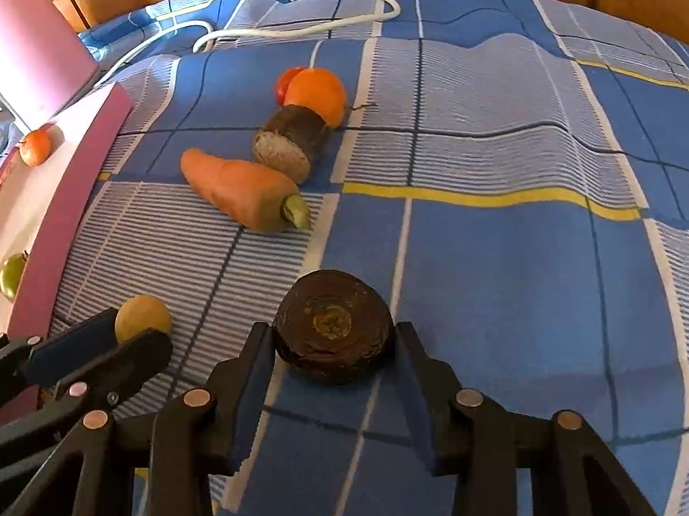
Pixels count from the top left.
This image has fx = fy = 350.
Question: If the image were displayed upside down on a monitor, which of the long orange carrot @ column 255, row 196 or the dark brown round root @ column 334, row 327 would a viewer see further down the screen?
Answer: The long orange carrot.

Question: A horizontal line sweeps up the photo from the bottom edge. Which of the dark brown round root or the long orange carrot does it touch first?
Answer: The dark brown round root.

